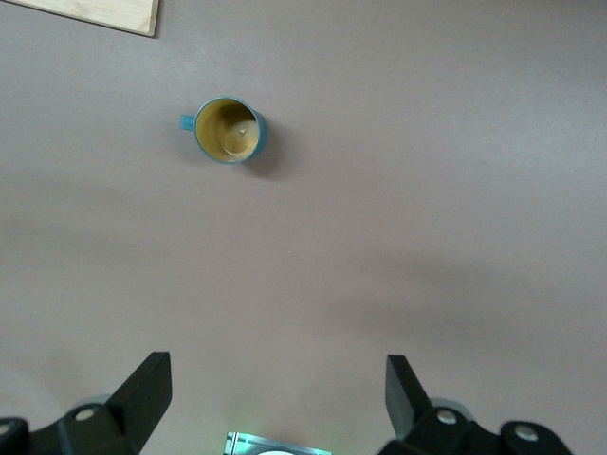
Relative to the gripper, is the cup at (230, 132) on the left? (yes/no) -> yes
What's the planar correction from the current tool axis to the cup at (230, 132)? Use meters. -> 0.096 to the left and 0.158 up
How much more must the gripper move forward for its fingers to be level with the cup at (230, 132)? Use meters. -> 0.400
